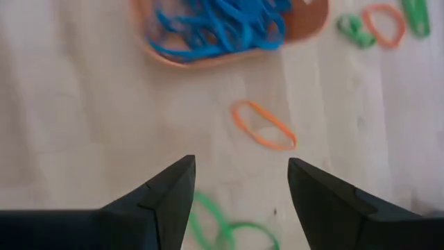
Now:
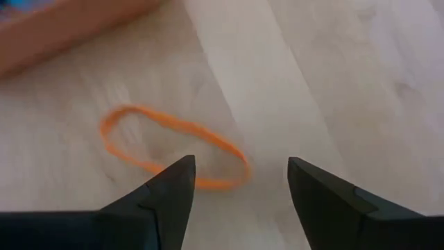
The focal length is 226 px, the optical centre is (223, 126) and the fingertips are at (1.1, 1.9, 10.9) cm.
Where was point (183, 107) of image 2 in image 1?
[270, 106]
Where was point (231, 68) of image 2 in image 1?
[295, 91]
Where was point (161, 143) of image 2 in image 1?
[257, 122]
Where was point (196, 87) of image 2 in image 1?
[278, 98]
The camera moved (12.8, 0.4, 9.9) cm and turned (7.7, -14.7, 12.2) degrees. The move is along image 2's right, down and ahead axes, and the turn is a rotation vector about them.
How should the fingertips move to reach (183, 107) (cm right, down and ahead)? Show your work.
Match in image 1: (270, 106)
Lens distortion: small
Corrected for the turn = (270, 106) rotated by (-7.7, 14.7, -12.2) degrees = (332, 119)
Parallax in x = 332 - 183 = 149 px
Pixels from centre = 332 - 223 = 109 px
Depth = (focal length · move right - pixels from centre · move ahead) / parallax = (226 · 12.8 - 109 · 9.9) / 149 = (2892.8 - 1079.1) / 149 = 1813.7 / 149 = 12.2 cm
Right of the camera = (x - centre x) · depth / focal length = (183 - 223) · 12.2 / 226 = -2.2 cm
Down from the camera = (y - centre y) · depth / focal length = (107 - 126) · 12.2 / 226 = -1.0 cm
From the fingertips = (right, down, depth) - fingertips = (-2.2, -1.0, 12.2) - (1.1, 1.9, 10.9) = (-3.3, -2.9, 1.3) cm
Between the fingers? no
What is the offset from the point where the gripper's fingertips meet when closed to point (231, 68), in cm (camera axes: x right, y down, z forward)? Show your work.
Match in image 1: (295, 91)
Lens distortion: small
Corrected for the turn = (295, 91) rotated by (-7.7, 14.7, -12.2) degrees = (357, 97)
Parallax in x = 357 - 231 = 126 px
Pixels from centre = 357 - 223 = 134 px
Depth = (focal length · move right - pixels from centre · move ahead) / parallax = (226 · 12.8 - 134 · 9.9) / 126 = (2892.8 - 1326.6) / 126 = 1566.2 / 126 = 12.4 cm
Right of the camera = (x - centre x) · depth / focal length = (231 - 223) · 12.4 / 226 = 0.4 cm
Down from the camera = (y - centre y) · depth / focal length = (68 - 126) · 12.4 / 226 = -3.2 cm
From the fingertips = (right, down, depth) - fingertips = (0.4, -3.2, 12.4) - (1.1, 1.9, 10.9) = (-0.7, -5.1, 1.5) cm
Between the fingers? no
